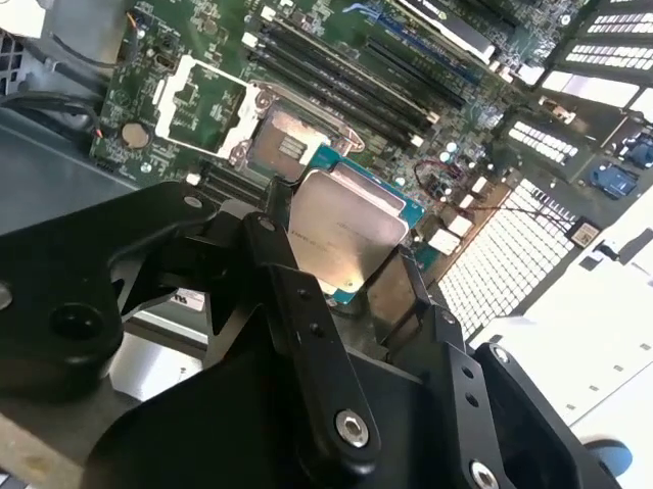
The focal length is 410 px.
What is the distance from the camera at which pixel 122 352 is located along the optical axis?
395mm

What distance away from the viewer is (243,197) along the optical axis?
13.78 inches

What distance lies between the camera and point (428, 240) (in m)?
0.347

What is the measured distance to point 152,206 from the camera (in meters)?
0.095

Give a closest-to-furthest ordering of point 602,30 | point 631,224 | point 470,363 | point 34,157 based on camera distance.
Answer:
point 470,363 < point 631,224 < point 602,30 < point 34,157

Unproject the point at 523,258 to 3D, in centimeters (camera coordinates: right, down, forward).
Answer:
(13.3, 1.0, 27.1)

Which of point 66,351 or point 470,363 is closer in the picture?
point 66,351

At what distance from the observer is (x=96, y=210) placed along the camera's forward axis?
8.4cm

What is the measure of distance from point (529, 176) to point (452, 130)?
0.231 ft

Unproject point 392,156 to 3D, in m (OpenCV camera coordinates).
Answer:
(0.055, -0.073, 0.337)

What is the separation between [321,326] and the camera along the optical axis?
8.0 centimetres

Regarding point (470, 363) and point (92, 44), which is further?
point (92, 44)

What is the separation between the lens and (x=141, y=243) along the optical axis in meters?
0.084

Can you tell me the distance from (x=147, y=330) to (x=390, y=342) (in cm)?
16.1

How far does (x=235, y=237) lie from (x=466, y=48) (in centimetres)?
20.0

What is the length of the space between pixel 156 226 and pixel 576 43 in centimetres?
32.8

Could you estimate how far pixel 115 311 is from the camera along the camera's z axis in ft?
0.214

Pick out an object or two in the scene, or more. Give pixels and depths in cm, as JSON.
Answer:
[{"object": "cpu", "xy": [345, 228], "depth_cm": 14.3}]
